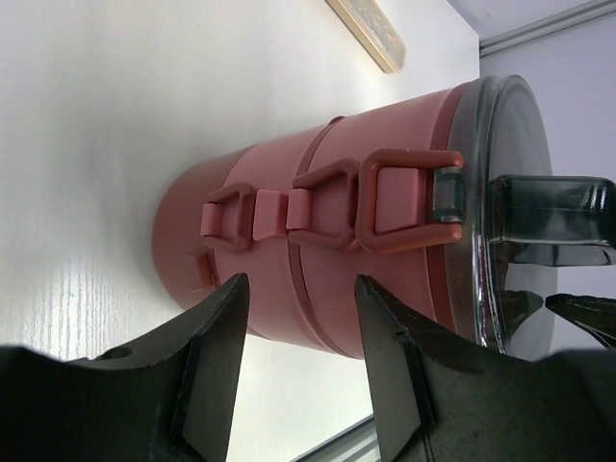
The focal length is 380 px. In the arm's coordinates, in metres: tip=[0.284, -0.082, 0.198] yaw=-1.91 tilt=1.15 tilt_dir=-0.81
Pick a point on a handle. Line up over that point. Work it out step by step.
Handle: pixel (551, 220)
Spot straight below the gripper: (124, 272)
Error right in the image ≈ 0.046 m
Error up in the image ≈ 0.024 m
Image right, in the arm's axes = (cos(yaw), sin(yaw)) = (cos(-1.91), sin(-1.91)) = (-0.333, -0.943)
Image up, in the arm's axes = (-sin(yaw), cos(yaw)) = (0.943, -0.333)
Move = error right × image right + error up × image up = 0.046 × (-0.333, -0.943) + 0.024 × (0.943, -0.333) = (0.007, -0.051) m
Target = tip + move = (0.284, -0.082) + (0.007, -0.051) = (0.291, -0.133) m
Distance to move = √(0.007² + (-0.051)²) = 0.051 m
Lined up before moving (within 0.02 m)? 0.051 ≥ 0.02, so no
